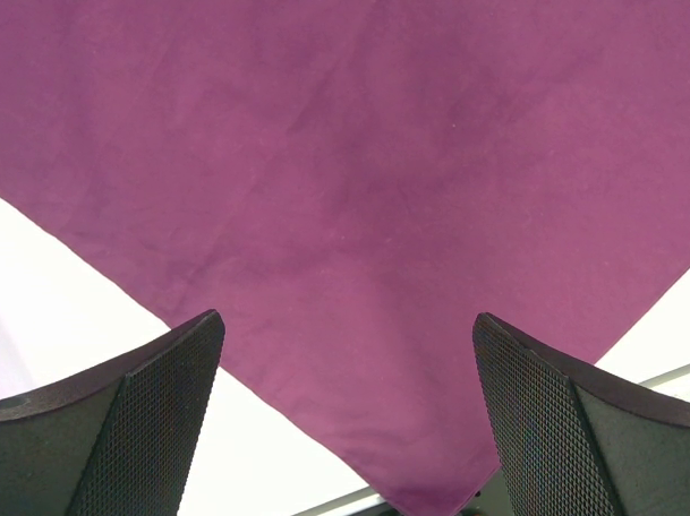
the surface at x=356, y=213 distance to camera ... 34 cm
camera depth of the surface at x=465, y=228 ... 34 cm
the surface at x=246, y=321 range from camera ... 37 cm
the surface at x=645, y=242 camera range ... 32 cm
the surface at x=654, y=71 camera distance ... 31 cm
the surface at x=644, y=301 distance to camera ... 33 cm
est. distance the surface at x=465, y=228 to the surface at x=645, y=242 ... 13 cm
